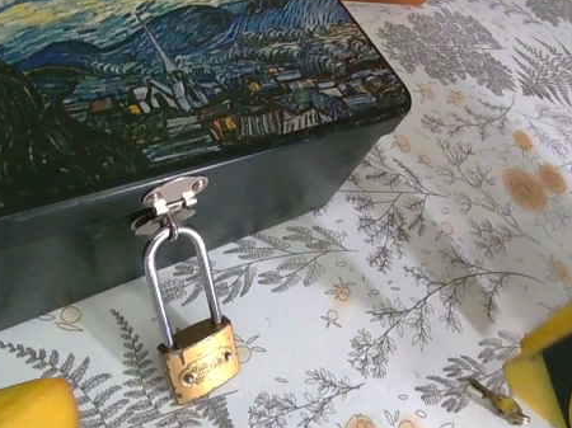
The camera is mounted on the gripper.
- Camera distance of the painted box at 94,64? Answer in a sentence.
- In camera coordinates, the painted box at 94,64 has a depth of 16.7 cm.
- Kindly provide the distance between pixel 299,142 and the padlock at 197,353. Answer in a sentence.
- The estimated distance from the padlock at 197,353 to pixel 299,142 is 9.0 cm.
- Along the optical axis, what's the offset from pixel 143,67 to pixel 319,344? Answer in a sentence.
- Seen from the camera, pixel 319,344 lies further off than pixel 143,67 by about 6.5 cm.
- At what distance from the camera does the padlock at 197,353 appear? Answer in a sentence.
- The camera sees the padlock at 197,353 at a depth of 19.3 cm.
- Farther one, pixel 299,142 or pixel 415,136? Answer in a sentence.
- Of the two, pixel 299,142 and pixel 415,136, the farther is pixel 415,136.
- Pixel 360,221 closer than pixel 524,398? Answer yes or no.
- No
